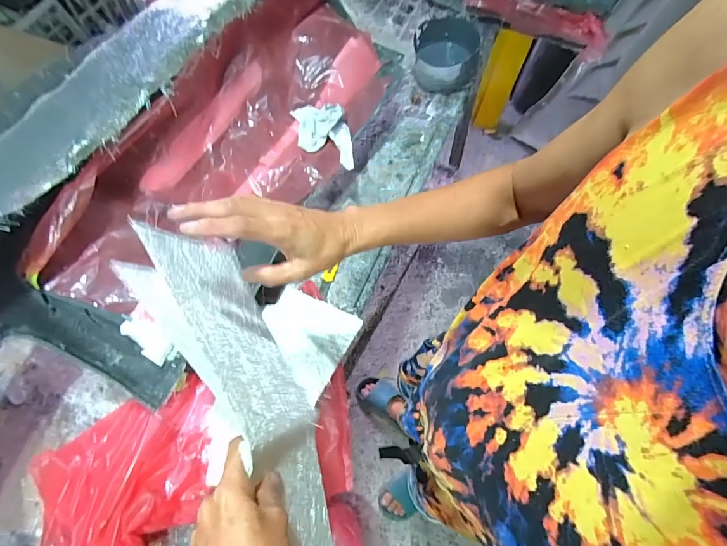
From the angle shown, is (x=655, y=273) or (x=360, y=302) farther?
(x=360, y=302)

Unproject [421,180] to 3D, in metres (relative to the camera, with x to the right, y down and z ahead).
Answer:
(0.133, -0.216, 0.855)

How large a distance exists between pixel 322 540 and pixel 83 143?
0.586 metres

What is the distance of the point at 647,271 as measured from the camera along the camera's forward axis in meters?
0.199

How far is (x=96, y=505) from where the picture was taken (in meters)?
0.538

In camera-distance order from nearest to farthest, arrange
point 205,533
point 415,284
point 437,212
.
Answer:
point 205,533 → point 437,212 → point 415,284

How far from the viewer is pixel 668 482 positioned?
182 millimetres

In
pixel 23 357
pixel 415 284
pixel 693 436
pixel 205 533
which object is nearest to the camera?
pixel 693 436

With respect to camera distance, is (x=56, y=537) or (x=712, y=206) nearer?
(x=712, y=206)

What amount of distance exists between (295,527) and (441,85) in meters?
0.953

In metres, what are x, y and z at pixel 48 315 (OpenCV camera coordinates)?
(-0.462, 0.062, 0.528)

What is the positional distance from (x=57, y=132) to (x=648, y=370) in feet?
2.357

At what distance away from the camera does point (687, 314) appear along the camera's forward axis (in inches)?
7.03

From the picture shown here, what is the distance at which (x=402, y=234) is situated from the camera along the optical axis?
1.338ft

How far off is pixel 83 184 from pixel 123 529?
48.2cm

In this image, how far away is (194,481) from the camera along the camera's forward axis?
1.923 ft

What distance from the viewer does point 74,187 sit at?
50.7 centimetres

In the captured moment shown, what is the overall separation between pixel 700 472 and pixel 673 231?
112 mm

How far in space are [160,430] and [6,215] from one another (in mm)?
375

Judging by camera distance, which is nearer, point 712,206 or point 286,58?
point 712,206

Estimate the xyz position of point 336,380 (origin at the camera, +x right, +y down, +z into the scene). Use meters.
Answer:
(-0.047, 0.184, 0.635)

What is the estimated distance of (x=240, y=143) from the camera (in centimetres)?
71.9

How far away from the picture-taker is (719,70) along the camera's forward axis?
0.192m
